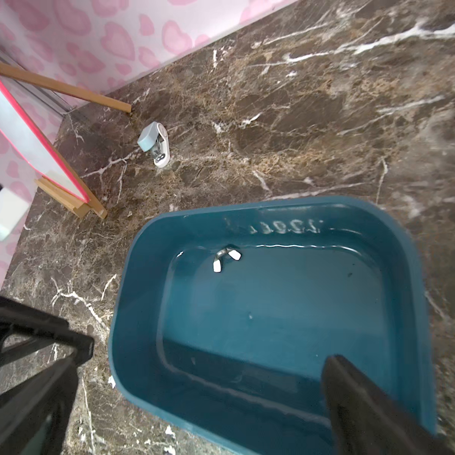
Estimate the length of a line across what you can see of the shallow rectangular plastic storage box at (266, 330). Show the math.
True size ≈ 24.7 cm
Edges: (109, 346), (426, 315)
Apparent size = √((426 − 109)² + (346 − 315)²) = 319 px
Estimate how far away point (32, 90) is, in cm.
65.4
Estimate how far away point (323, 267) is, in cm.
22.9
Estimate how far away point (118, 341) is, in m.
0.255
